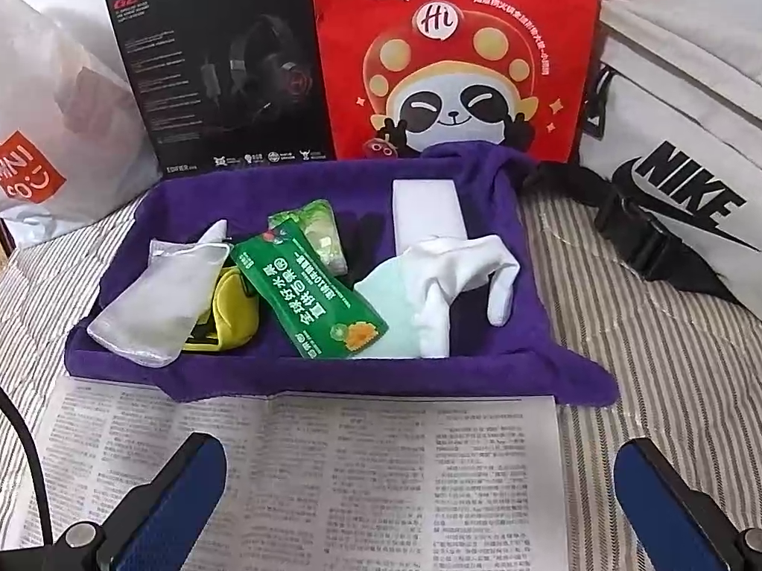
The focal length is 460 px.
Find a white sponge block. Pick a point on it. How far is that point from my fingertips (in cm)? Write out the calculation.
Where the fingertips would meet: pixel (424, 432), depth ≈ 12.9 cm
White sponge block: pixel (425, 208), depth ≈ 34.5 cm
Forward = object depth - fingertip depth = 34.5 - 12.9 = 21.6 cm
Right of the fingertips ≈ 0.3 cm
Down from the fingertips ≈ -11.2 cm
Distance = sqrt(forward^2 + right^2 + down^2) = sqrt(21.6^2 + 0.3^2 + (-11.2)^2) = 24.3 cm
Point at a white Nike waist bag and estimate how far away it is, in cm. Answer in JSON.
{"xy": [747, 173], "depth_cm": 26.1}
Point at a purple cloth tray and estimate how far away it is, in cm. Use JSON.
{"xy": [337, 377], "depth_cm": 26.8}
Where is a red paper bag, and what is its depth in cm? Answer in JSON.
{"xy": [456, 31], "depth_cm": 32.1}
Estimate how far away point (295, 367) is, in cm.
26.1
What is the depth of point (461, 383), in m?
0.266
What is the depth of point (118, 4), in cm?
28.9
